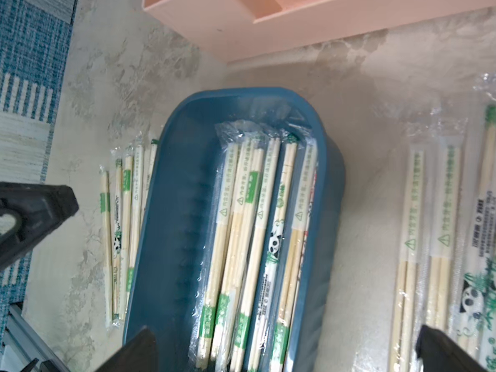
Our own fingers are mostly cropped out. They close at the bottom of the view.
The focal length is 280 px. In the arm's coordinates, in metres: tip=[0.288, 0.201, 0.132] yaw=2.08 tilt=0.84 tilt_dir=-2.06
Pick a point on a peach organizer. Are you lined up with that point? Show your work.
Peach organizer: at (250, 0)
Where the gripper would land if lowered vertically: (379, 304)
Gap right in the picture ~ -0.067 m
Gap up in the picture ~ 0.209 m
Picture right, in the arm's axes = (cos(yaw), sin(yaw)) = (cos(2.08), sin(2.08)) = (-0.487, 0.873)
Picture up, in the arm's axes = (-sin(yaw), cos(yaw)) = (-0.873, -0.487)
Move = gap right * picture right + gap up * picture up = -0.067 * (-0.487, 0.873) + 0.209 * (-0.873, -0.487) = (-0.150, -0.160) m
New position = tip + move = (0.288, 0.201) + (-0.150, -0.160) = (0.138, 0.041) m
Distance to move = sqrt((-0.150)**2 + (-0.160)**2) = 0.219 m
Lined up (within 0.02 m)? 0.219 >= 0.02, so no
